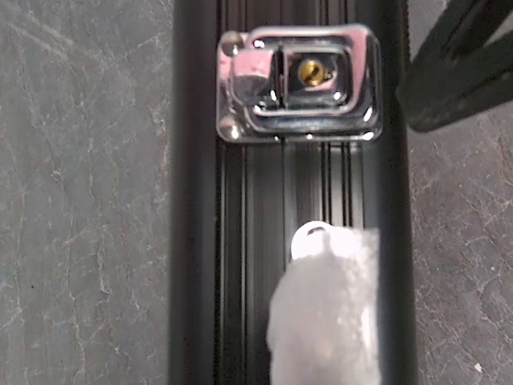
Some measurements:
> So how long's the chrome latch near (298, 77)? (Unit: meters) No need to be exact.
I'd put the chrome latch near (298, 77) at 0.04 m.
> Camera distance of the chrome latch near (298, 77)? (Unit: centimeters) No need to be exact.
Depth: 13 cm.
